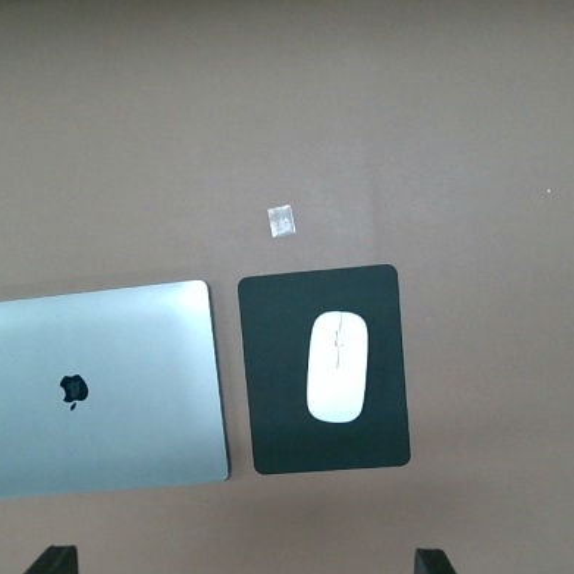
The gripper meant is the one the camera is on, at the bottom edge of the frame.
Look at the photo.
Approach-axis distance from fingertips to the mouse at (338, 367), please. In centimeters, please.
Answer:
41.7 cm
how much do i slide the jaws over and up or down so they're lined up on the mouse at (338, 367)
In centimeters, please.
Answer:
Right: 6.5 cm / up: 0.5 cm
